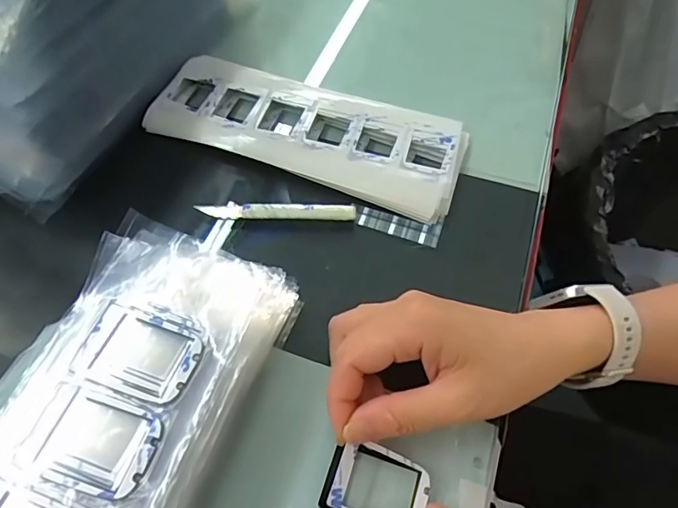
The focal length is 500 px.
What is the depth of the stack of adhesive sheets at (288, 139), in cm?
38.7
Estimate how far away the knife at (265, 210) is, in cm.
34.7
